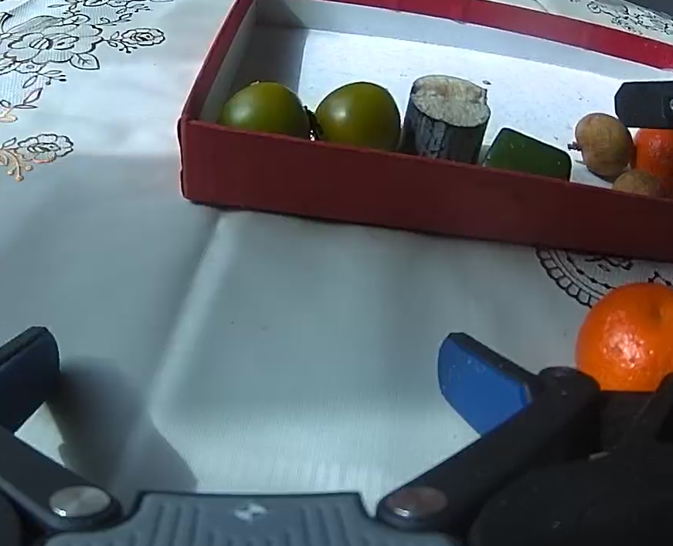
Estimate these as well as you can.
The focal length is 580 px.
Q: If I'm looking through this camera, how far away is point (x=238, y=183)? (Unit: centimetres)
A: Roughly 19.4 centimetres from the viewpoint.
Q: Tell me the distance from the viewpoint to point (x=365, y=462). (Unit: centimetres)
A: I'd say 14.2 centimetres.
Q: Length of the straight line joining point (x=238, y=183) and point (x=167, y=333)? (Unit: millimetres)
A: That's roughly 61 millimetres.
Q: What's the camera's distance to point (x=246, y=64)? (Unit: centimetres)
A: I'd say 28.2 centimetres.
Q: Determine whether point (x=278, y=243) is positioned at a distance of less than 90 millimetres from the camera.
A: No
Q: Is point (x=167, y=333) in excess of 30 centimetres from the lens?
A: No
